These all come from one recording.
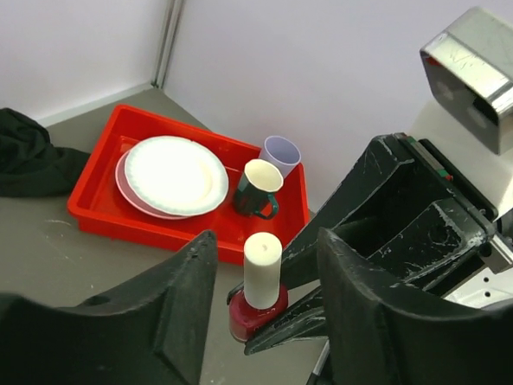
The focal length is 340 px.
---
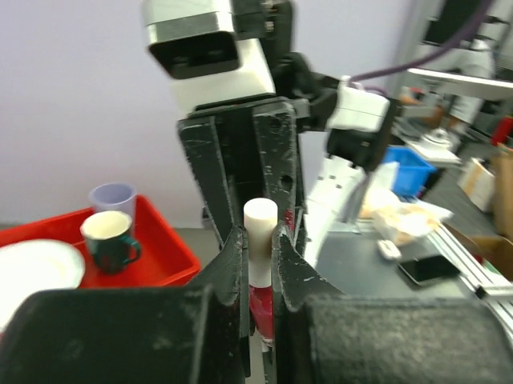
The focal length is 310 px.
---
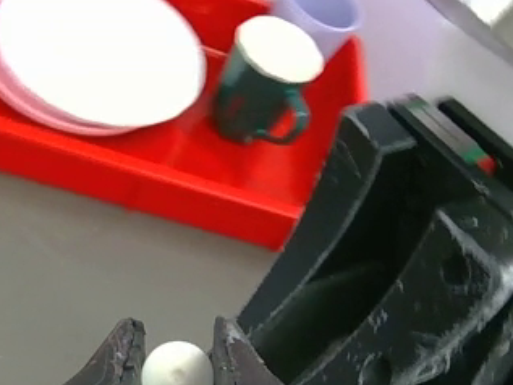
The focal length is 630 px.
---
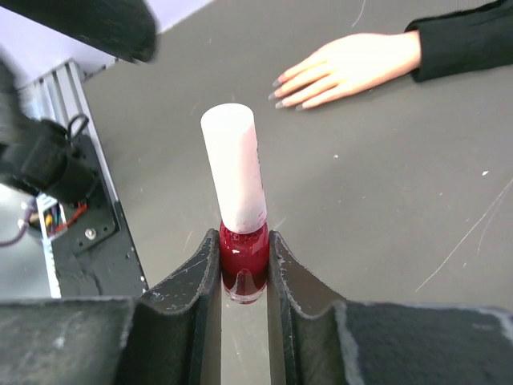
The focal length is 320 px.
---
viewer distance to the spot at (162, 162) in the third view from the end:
74.1 cm
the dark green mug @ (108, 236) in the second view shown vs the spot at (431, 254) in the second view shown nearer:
The dark green mug @ (108, 236) in the second view shown
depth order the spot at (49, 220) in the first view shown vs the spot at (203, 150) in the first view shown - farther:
The spot at (203, 150) in the first view shown
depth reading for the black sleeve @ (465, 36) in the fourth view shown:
35.8 cm
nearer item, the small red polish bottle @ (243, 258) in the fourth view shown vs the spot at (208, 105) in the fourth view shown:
The small red polish bottle @ (243, 258) in the fourth view shown
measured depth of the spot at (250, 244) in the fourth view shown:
11.1 cm
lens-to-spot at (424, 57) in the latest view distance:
37.1 cm
